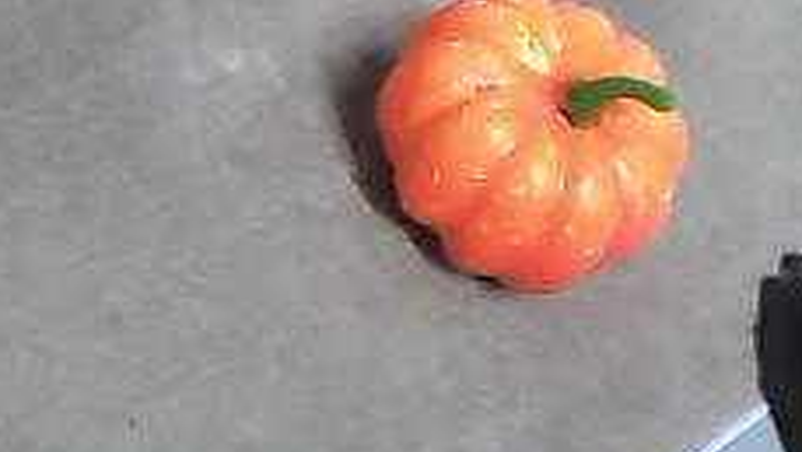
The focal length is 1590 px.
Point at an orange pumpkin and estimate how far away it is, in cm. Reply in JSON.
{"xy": [530, 124], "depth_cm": 41.1}
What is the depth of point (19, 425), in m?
0.379
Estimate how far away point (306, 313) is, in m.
0.419
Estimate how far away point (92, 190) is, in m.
0.421
